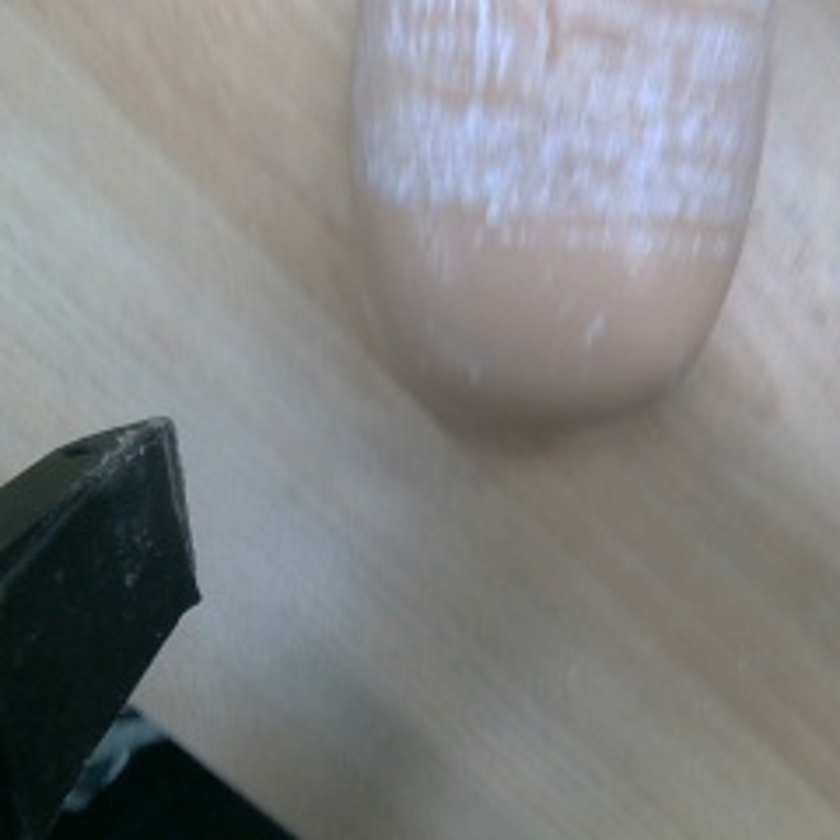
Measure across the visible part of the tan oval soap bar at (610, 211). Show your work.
Physical size ≈ 5.4 cm
Edges: (358, 211), (747, 211)
Apparent size = 747 - 358 = 389 px
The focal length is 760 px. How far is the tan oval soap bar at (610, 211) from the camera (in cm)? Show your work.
Depth = focal length × physical size / apparent size = 760 × 5.4 / 389 = 10.6 cm
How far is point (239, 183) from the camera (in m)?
0.125
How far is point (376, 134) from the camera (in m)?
0.103
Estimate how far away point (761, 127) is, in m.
0.106
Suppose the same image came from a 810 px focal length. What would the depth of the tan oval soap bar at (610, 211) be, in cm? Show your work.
Depth = focal length × physical size / apparent size = 810 × 5.4 / 389 = 11.2 cm
